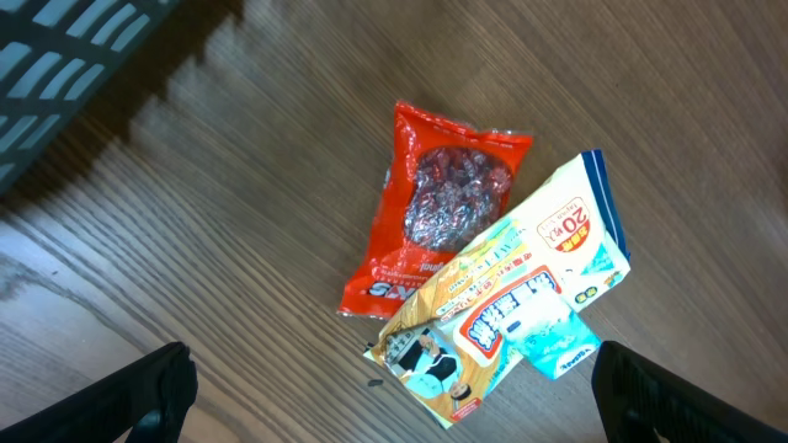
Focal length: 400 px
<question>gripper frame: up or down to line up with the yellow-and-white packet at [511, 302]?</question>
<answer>down</answer>
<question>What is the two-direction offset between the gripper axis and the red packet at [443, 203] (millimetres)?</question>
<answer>right 34 millimetres / down 38 millimetres</answer>
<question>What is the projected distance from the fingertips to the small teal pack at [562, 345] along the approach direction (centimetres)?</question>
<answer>16.0 centimetres</answer>
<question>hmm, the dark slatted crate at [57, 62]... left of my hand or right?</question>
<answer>left</answer>
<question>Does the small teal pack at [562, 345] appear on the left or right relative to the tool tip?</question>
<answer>right</answer>
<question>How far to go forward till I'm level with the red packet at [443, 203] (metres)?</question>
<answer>0.183 metres</answer>
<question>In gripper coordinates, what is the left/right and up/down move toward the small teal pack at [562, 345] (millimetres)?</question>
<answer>right 127 millimetres / down 144 millimetres</answer>
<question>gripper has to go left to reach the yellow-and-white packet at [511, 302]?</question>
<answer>no</answer>
